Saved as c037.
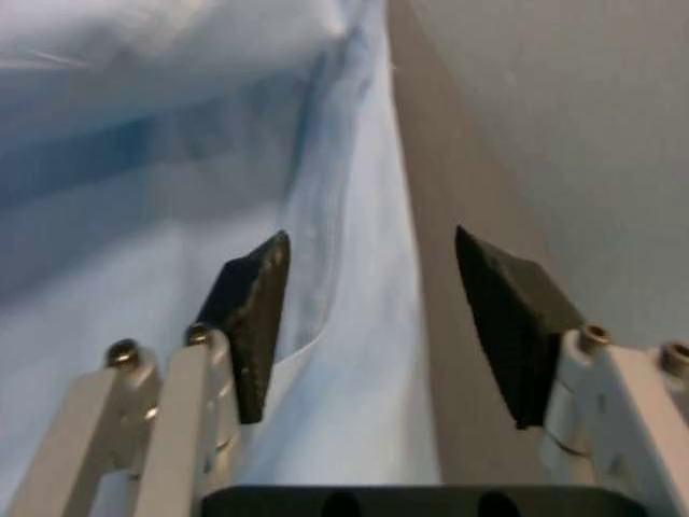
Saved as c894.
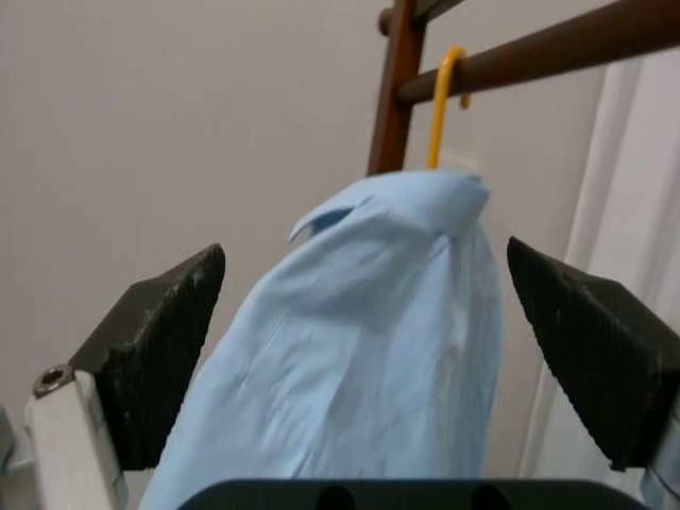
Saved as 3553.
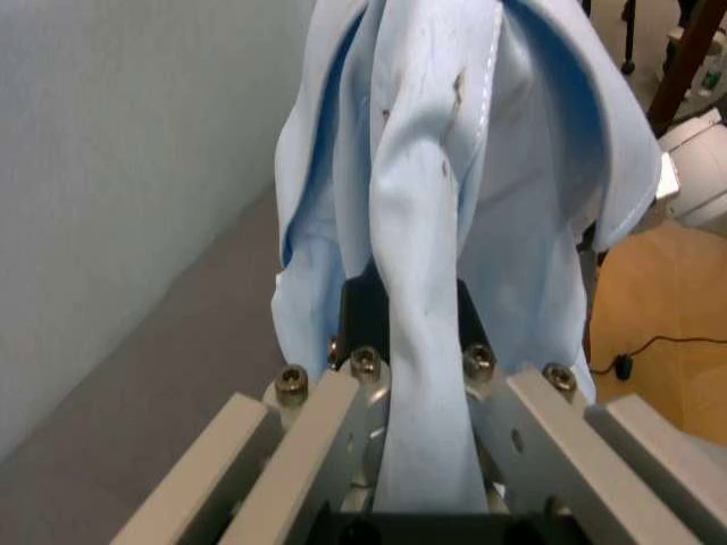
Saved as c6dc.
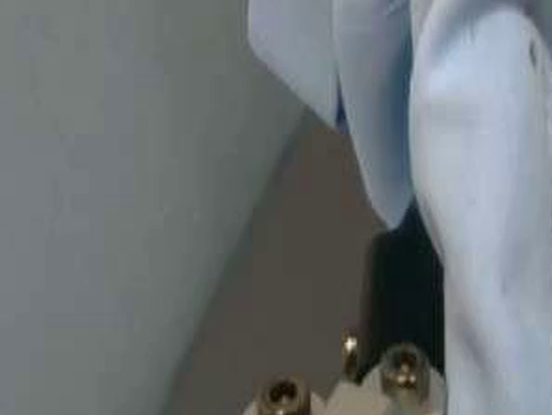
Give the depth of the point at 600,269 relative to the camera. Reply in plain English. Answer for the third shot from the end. Maybe 54.5 centimetres.
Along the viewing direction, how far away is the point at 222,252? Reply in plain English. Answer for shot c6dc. Roughly 75.8 centimetres from the viewpoint.
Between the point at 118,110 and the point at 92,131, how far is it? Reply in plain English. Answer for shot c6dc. About 3.2 centimetres.
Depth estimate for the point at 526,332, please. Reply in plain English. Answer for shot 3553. 16.5 centimetres.
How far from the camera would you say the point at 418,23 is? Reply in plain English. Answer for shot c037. The point at 418,23 sits about 52.0 centimetres away.
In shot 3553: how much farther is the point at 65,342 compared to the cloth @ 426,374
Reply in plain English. The point at 65,342 sits 41.9 centimetres further back.
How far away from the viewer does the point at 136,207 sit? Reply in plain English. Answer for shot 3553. Its depth is about 55.2 centimetres.
